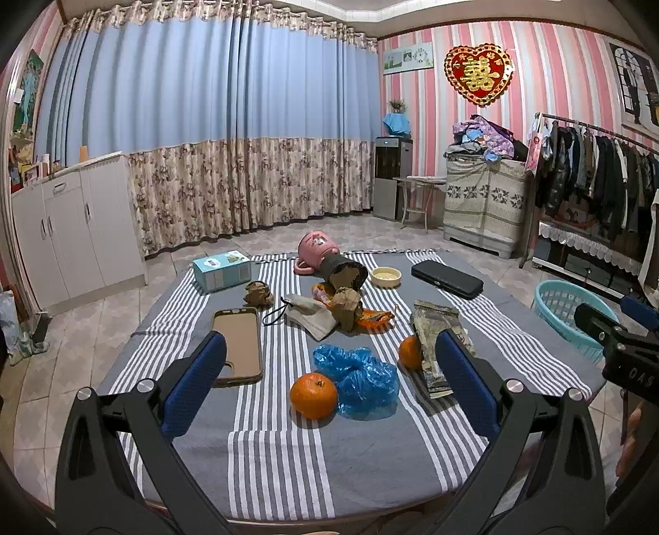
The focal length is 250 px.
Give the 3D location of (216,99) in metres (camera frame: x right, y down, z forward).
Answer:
(-1.044, -1.503, 1.836)

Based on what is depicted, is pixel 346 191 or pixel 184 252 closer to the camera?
pixel 184 252

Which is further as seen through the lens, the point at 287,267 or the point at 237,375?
the point at 287,267

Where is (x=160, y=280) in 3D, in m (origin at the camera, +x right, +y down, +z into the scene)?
(-1.215, 0.132, 1.541)

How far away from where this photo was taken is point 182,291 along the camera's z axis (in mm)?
450

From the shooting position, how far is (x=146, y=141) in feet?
5.188

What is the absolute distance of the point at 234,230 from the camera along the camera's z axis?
2422mm

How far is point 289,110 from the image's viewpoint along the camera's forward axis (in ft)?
7.613

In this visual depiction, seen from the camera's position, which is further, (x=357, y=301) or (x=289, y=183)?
(x=289, y=183)

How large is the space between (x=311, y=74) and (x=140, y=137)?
190.4 cm

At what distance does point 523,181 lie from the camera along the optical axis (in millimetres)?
1598

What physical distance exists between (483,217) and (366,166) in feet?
5.534

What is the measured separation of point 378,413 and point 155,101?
100.00 inches

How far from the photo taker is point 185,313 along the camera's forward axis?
0.376 metres

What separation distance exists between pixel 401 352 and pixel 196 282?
0.425 meters

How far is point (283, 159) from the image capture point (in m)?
2.510

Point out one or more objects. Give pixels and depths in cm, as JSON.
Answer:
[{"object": "blue plastic bag", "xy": [358, 379], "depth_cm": 23.5}]

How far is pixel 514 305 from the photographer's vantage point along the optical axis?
1.319 feet
